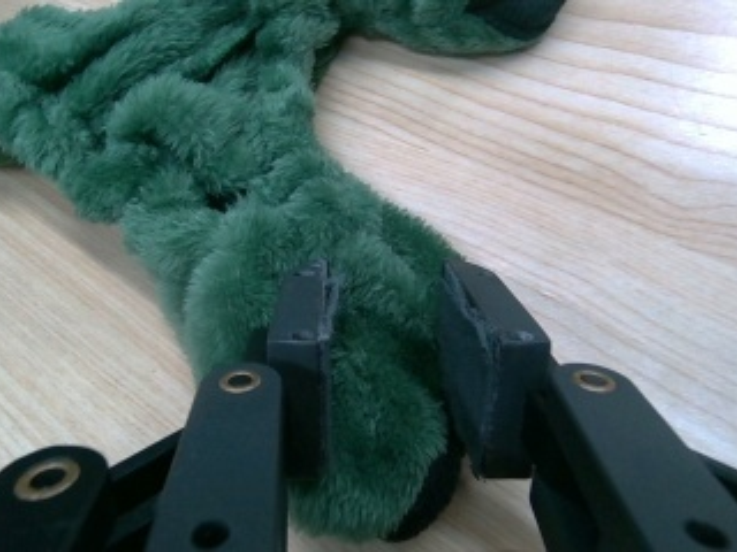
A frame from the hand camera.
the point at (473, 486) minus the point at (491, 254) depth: -3.3 centimetres
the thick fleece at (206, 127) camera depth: 11.9 centimetres
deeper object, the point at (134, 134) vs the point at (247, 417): the point at (134, 134)
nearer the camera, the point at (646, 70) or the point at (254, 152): the point at (254, 152)
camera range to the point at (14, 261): 15.0 centimetres
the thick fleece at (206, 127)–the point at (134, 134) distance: 2.6 centimetres
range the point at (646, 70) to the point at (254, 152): 11.3 centimetres
